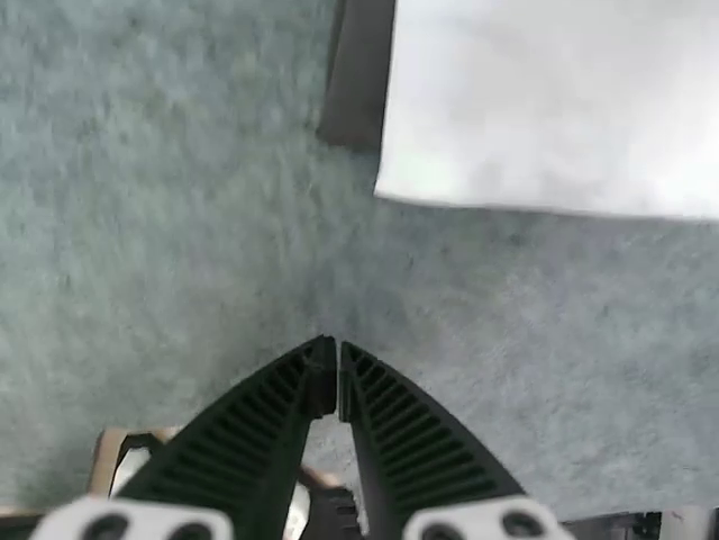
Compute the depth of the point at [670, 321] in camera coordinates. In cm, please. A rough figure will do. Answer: 23 cm
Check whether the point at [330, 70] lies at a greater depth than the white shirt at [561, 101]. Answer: yes
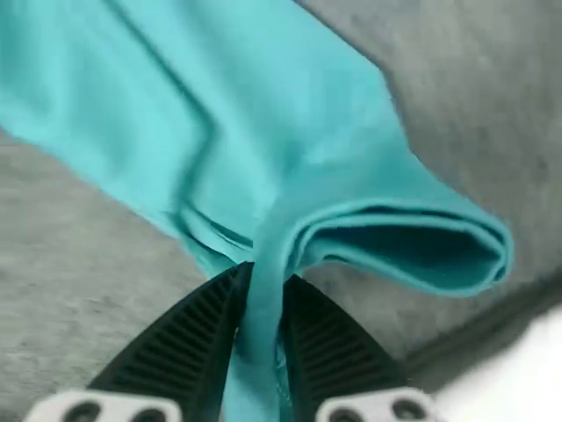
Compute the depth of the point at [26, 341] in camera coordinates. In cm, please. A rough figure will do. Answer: 24 cm
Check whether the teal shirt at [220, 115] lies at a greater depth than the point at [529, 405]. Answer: no
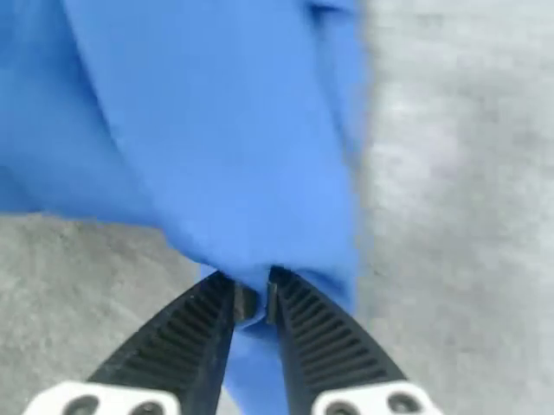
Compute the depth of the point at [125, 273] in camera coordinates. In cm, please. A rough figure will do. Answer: 16 cm
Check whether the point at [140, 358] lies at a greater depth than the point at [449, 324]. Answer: no
